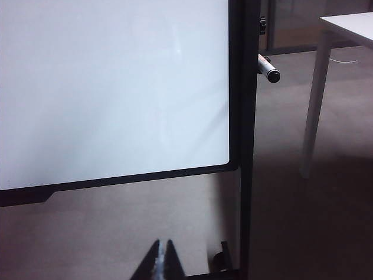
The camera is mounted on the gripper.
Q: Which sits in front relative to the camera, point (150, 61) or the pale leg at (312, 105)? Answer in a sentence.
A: Pretty sure it's point (150, 61).
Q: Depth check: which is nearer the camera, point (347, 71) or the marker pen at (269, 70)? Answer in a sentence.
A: That's the marker pen at (269, 70).
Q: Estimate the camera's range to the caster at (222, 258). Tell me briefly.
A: Estimated at 1035 millimeters.
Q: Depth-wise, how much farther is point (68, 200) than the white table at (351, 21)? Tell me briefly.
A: Approximately 487 millimeters.
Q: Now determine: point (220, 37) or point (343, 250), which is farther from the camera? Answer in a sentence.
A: Point (343, 250), it's more distant.
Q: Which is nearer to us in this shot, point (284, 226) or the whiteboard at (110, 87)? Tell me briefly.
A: the whiteboard at (110, 87)
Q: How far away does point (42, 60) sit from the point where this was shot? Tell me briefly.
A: Depth: 358 millimeters.
